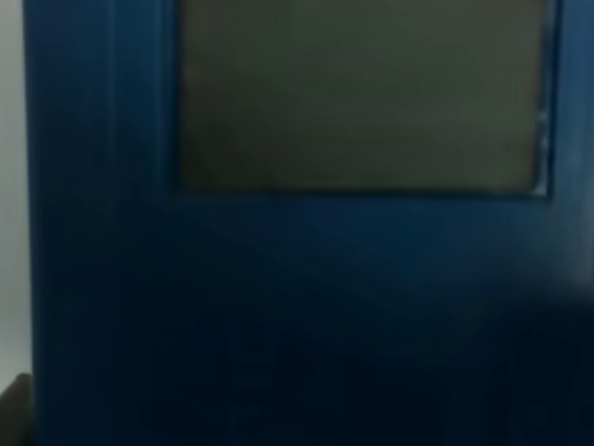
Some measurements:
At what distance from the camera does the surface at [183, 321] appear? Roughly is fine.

0.10 meters

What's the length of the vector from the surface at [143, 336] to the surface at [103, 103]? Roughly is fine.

0.02 meters

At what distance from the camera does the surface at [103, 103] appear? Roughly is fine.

0.10 meters

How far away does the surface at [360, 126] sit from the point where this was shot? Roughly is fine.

0.10 meters

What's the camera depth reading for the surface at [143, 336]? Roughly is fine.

0.10 meters

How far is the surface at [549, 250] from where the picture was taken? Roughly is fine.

0.10 meters

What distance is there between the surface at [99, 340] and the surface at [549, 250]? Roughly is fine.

0.04 meters

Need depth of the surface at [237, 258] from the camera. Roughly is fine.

0.10 meters

